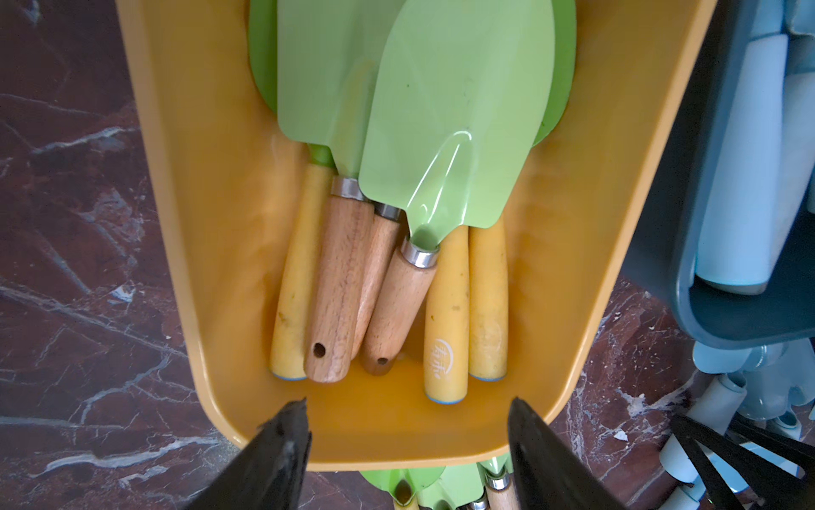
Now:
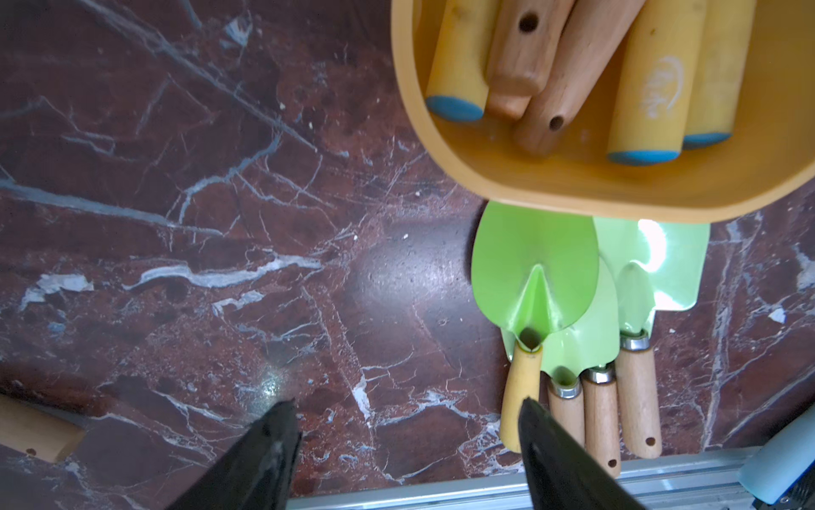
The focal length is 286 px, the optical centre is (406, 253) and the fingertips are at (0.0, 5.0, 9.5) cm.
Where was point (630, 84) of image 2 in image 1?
[426, 346]
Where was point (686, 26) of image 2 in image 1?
[450, 319]
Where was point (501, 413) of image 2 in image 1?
out of view
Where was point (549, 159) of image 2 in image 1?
[388, 374]
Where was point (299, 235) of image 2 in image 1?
[195, 422]
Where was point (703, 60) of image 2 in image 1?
[475, 329]
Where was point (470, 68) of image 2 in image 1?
[293, 355]
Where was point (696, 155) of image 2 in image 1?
[484, 389]
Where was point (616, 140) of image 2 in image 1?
[424, 383]
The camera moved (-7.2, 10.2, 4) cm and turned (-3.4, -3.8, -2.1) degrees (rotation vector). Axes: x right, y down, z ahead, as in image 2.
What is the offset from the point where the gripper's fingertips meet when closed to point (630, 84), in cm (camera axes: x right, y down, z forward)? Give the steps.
Match in image 1: (426, 346)
Lens distortion: small
Without the rotation = (426, 346) rotated by (3.4, 3.8, 2.1) degrees = (442, 329)
Disparity in y = 329 − 84 = 245 px
Pixels from centre = 329 − 253 = 76 px
Depth = (focal length × move down − pixels from centre × move ahead) / disparity = (286 × 10.2 − 76 × 4) / 245 = (2917.2 − 304) / 245 = 2613.2 / 245 = 10.7 cm
Right of the camera ≈ 8.4 cm
Down from the camera ≈ -5.9 cm
From the fingertips = (right, down, depth) − fingertips = (8.4, -5.9, 10.7) − (0.0, 5.0, 9.5) = (8.4, -10.9, 1.2) cm
Between the fingers? no
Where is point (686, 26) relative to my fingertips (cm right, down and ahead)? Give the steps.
Match in image 1: (450, 319)
Lens distortion: small
Without the rotation = (450, 319) rotated by (3.4, 3.8, 2.1) degrees = (467, 304)
Disparity in y = 304 − 26 = 278 px
Pixels from centre = 304 − 253 = 51 px
Depth = (focal length × move down − pixels from centre × move ahead) / disparity = (286 × 10.2 − 51 × 4) / 278 = (2917.2 − 204) / 278 = 2713.2 / 278 = 9.8 cm
Right of the camera ≈ 9.6 cm
Down from the camera ≈ -7.3 cm
From the fingertips = (right, down, depth) − fingertips = (9.6, -7.3, 9.8) − (0.0, 5.0, 9.5) = (9.6, -12.3, 0.3) cm
Between the fingers? no
